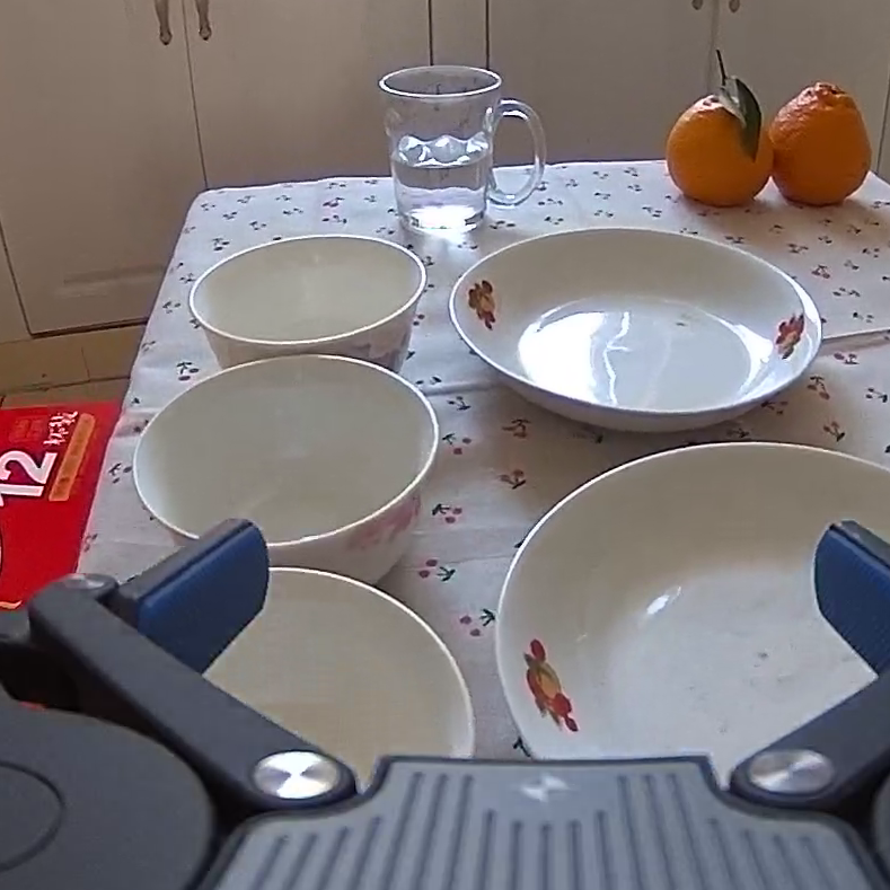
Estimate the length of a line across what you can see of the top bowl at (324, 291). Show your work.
Actual size: about 10.6 cm
Edge pixels: (191, 297), (416, 303)
Size in pixels = sqrt((416 - 191)^2 + (303 - 297)^2) = 225 px
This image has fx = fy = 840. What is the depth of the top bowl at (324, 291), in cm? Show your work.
Distance = focal length * actual size / size in pixels = 840 * 10.6 / 225 = 39.6 cm
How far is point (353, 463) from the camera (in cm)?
31.8
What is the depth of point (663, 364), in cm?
41.7
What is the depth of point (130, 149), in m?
1.167
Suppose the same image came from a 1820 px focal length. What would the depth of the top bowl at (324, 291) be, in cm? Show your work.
Distance = focal length * actual size / size in pixels = 1820 * 10.6 / 225 = 85.7 cm
